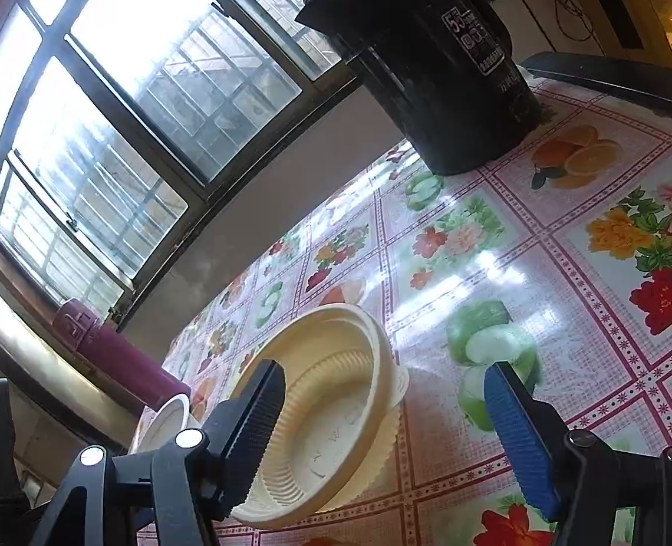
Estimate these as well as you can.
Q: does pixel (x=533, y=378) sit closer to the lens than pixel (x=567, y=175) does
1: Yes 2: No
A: 1
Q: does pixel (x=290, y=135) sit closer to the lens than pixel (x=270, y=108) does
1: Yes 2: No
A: 1
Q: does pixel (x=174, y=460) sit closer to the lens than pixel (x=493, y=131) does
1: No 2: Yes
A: 2
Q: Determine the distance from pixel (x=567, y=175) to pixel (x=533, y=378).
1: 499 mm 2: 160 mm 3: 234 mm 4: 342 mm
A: 2
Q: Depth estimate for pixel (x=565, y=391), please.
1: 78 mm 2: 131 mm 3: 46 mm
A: 2
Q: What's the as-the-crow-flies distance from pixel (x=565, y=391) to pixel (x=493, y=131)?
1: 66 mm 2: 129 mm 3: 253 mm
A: 3
